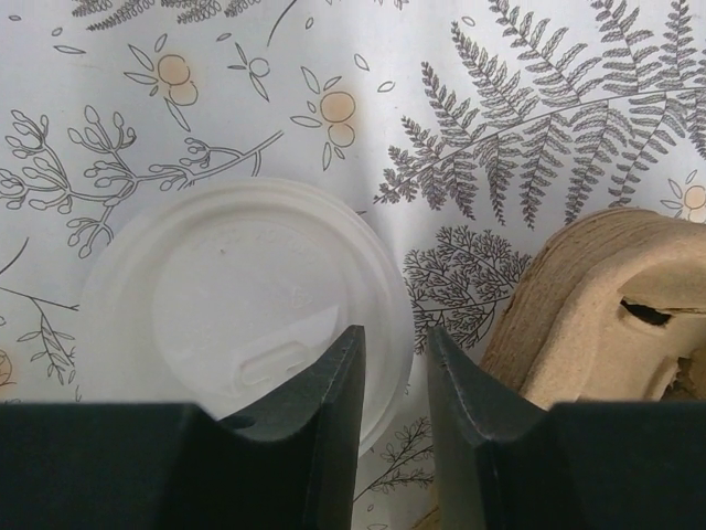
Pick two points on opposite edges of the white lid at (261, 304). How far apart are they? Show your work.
Actual size ~ 12.4 cm
Edges: (92, 272), (413, 333)
Apparent size = sqrt((413 - 92)**2 + (333 - 272)**2) = 327 px
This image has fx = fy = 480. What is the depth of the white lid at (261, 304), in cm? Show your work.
Depth = focal length * actual size / apparent size = 480 * 12.4 / 327 = 18.2 cm
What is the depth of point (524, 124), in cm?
18.6
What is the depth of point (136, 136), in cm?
16.8
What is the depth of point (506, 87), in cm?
18.2
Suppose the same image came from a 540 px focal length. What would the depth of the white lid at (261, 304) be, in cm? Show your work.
Depth = focal length * actual size / apparent size = 540 * 12.4 / 327 = 20.5 cm
